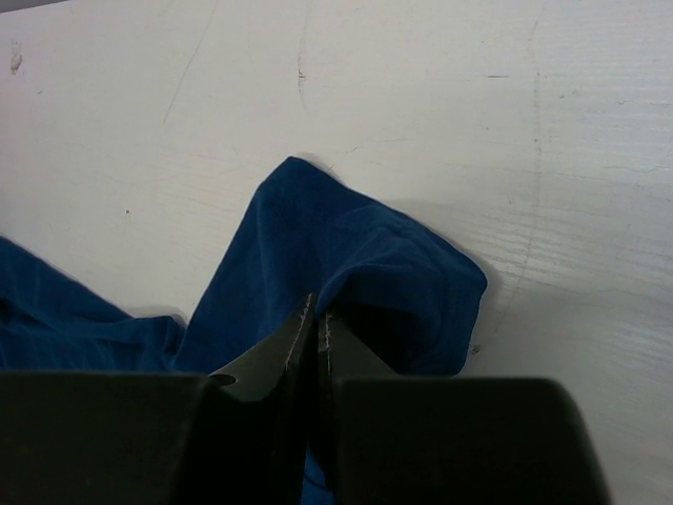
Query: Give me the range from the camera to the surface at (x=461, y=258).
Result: 17.5 centimeters
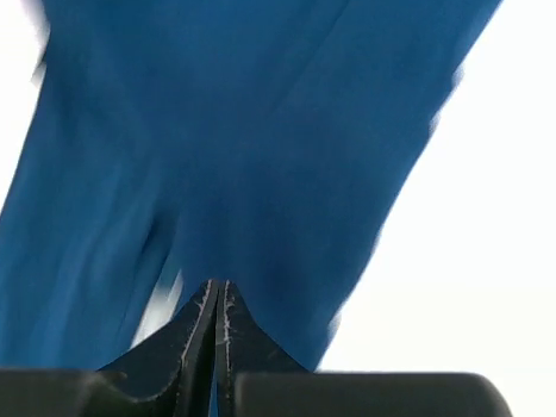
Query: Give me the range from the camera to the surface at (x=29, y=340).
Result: 24.4 centimeters
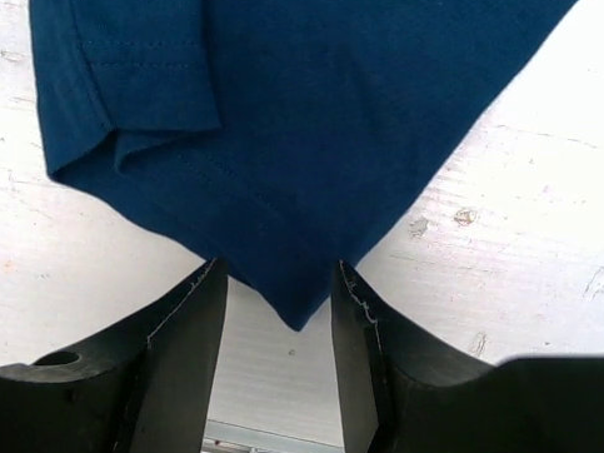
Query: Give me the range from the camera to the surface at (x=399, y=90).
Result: 15.2 centimeters
